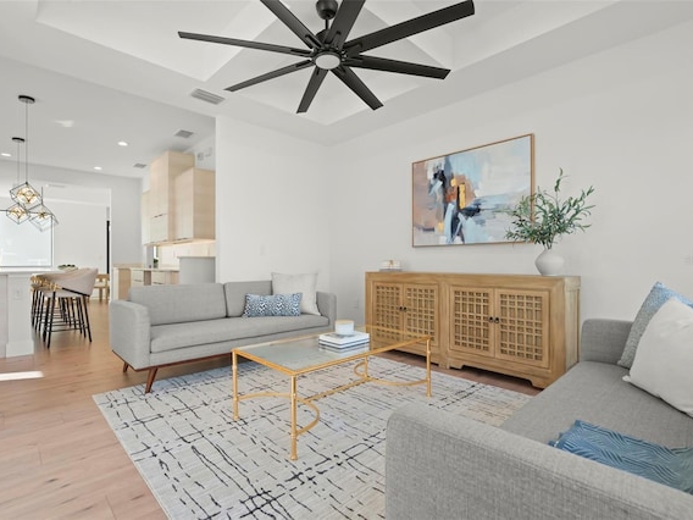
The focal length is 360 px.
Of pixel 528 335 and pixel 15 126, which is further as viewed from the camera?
pixel 15 126

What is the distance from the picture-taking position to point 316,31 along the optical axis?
306 cm

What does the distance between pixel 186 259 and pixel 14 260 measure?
8.30 meters

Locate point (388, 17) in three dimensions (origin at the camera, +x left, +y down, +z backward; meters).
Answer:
(-0.32, -1.83, -2.75)

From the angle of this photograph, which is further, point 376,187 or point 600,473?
point 376,187

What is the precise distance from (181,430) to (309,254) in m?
3.25

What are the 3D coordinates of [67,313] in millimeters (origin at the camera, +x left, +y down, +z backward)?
(4306, 820, -5485)

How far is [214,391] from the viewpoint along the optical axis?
279cm

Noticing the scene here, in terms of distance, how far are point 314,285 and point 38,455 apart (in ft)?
8.78

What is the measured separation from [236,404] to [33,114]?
5.20 metres

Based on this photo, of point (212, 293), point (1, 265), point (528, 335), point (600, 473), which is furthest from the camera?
point (1, 265)

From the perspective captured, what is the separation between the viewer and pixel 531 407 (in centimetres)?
148

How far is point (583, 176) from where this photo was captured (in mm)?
3057

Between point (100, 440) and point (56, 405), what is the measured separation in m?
0.78

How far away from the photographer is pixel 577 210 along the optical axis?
9.49ft

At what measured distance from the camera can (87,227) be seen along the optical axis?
10.5 m

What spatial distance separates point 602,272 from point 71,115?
6446mm

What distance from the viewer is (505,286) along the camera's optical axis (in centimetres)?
308

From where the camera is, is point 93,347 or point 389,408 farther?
point 93,347

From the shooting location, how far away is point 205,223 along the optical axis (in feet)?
17.4

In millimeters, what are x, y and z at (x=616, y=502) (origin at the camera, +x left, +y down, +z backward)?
(-413, 371, -565)

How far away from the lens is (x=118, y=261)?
8.01 metres

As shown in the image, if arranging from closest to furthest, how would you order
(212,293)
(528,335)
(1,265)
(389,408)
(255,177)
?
(389,408), (528,335), (212,293), (255,177), (1,265)
